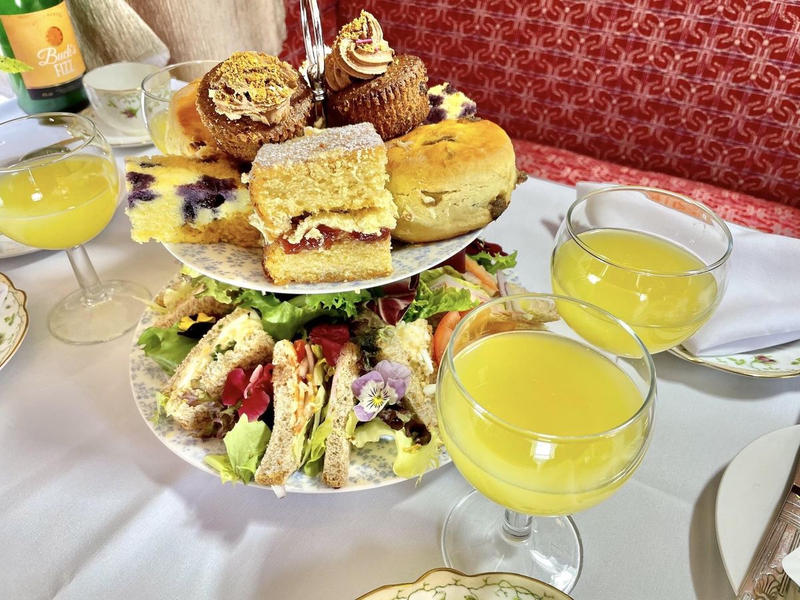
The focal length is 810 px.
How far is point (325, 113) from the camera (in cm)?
53.2
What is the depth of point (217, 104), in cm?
48.4
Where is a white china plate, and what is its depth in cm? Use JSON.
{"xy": [197, 449], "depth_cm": 49.2}
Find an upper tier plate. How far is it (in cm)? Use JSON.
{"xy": [253, 273], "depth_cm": 48.2}
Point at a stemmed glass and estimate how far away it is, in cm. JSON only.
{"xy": [537, 431], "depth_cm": 40.1}
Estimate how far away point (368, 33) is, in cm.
51.2
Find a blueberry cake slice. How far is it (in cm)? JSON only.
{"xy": [187, 201], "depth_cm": 49.2}
